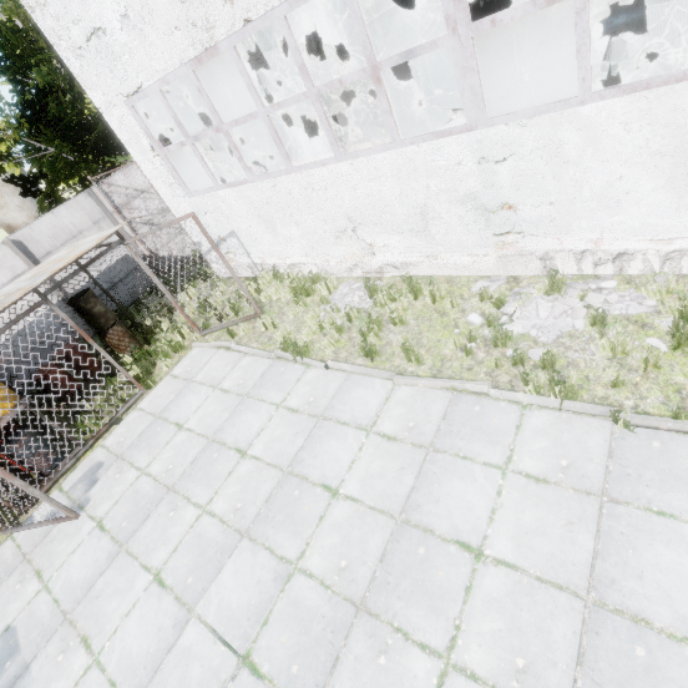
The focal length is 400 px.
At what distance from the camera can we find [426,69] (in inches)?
400

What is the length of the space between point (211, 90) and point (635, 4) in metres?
10.8

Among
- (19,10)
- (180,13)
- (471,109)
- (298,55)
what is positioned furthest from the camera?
(19,10)

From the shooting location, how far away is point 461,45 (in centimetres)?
509

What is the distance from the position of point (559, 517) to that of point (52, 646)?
6.76 metres

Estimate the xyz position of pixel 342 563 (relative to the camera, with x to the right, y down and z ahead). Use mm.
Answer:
(-16, 2589, 4862)

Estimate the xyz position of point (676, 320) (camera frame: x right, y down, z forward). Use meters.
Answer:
(4.15, -0.30, 4.88)

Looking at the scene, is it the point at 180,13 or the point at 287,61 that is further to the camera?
the point at 287,61

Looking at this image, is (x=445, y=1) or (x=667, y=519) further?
(x=445, y=1)

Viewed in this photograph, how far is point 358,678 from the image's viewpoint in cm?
403

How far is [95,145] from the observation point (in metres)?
13.7

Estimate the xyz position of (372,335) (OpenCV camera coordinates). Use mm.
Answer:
(533, -168, 7476)

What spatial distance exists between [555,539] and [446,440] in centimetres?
167

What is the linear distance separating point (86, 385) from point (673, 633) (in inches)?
495

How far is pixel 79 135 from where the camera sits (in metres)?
13.9

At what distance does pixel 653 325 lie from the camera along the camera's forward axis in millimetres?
5364

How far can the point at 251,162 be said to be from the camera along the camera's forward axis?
43.7 ft

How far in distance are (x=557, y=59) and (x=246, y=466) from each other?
10697mm

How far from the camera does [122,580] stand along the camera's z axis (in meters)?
6.01

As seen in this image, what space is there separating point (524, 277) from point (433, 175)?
2466 mm

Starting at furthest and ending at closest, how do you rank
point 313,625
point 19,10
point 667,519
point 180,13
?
point 19,10 → point 180,13 → point 313,625 → point 667,519

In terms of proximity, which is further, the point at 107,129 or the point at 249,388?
the point at 107,129

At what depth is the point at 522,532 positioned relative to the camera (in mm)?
4286
